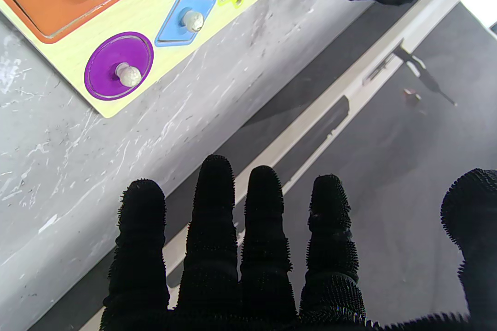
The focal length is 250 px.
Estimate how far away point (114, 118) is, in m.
0.194
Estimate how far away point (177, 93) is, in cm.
24.4
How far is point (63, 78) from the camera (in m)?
0.135
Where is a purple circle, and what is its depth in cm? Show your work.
Pixel: (119, 66)
Opposite edges: (91, 94), (146, 38)
Size in the image = √((146 - 91)² + (94 - 38)²) = 78 px
Physical size ≈ 4.9 cm
Distance = focal length · physical size / size in the image = 250 · 4.9 / 78 = 15.7 cm
